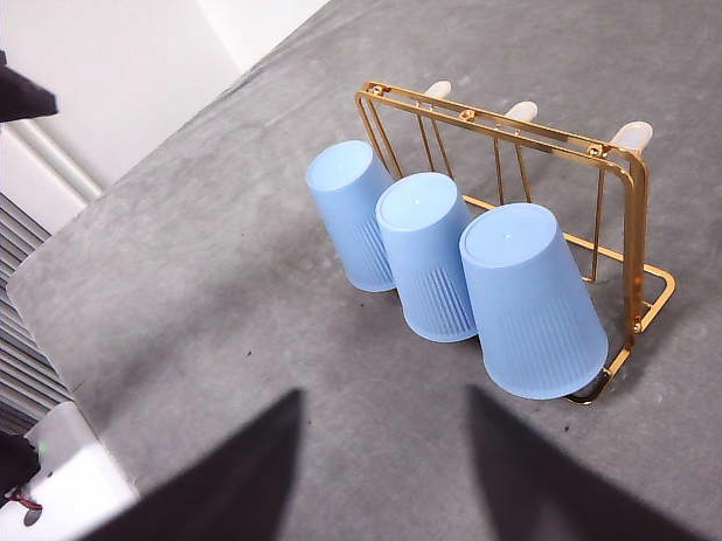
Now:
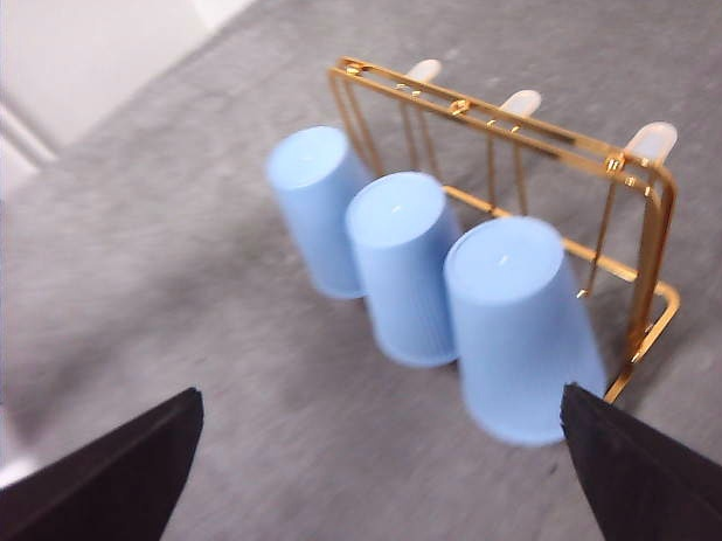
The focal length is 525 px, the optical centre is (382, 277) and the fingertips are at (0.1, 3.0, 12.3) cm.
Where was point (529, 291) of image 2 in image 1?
[529, 256]
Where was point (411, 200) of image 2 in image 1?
[430, 192]
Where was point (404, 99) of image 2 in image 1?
[421, 112]
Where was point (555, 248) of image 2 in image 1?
[551, 223]
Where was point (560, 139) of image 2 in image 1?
[553, 138]
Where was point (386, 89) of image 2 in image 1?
[405, 105]
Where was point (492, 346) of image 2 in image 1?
[503, 309]
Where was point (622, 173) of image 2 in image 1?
[601, 160]
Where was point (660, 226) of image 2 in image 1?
[637, 202]
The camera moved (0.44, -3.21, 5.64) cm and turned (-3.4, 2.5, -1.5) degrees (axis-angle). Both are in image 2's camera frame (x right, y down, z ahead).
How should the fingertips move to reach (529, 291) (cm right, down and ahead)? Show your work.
In image 1: (529, 256)
Lens distortion: small
Corrected for the turn = (529, 256) rotated by (3.4, -2.5, 1.5) degrees = (506, 229)
Disparity in y = 229 - 291 = -62 px
Pixels from centre = 229 - 277 = -48 px
Depth = (focal length * move down - pixels from centre * move ahead) / disparity = (525 * (-3.21) - (-48) * 5.64) / (-62) = (-1685.25 - (-270.72)) / (-62) = -1414.53 / (-62) = 22.8 cm
Right of the camera = (x - centre x) * depth / focal length = (529 - 382) * 22.8 / 525 = 6.4 cm
Down from the camera = (y - centre y) * depth / focal length = (291 - 277) * 22.8 / 525 = 0.6 cm
Offset = (right, down, depth) - fingertips = (6.4, 0.6, 22.8) - (0.1, 3.0, 12.3) = (6.3, -2.4, 10.5) cm
Would closing now pinch that exact spot? no
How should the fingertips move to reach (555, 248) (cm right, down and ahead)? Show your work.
In image 1: (551, 223)
Lens distortion: small
Corrected for the turn = (551, 223) rotated by (3.4, -2.5, 1.5) degrees = (529, 196)
Disparity in y = 196 - 248 = -52 px
Pixels from centre = 196 - 277 = -81 px
Depth = (focal length * move down - pixels from centre * move ahead) / disparity = (525 * (-3.21) - (-81) * 5.64) / (-52) = (-1685.25 - (-456.84)) / (-52) = -1228.41 / (-52) = 23.6 cm
Right of the camera = (x - centre x) * depth / focal length = (555 - 382) * 23.6 / 525 = 7.8 cm
Down from the camera = (y - centre y) * depth / focal length = (248 - 277) * 23.6 / 525 = -1.3 cm
Offset = (right, down, depth) - fingertips = (7.8, -1.3, 23.6) - (0.1, 3.0, 12.3) = (7.7, -4.3, 11.3) cm
Would closing now pinch that exact spot? no
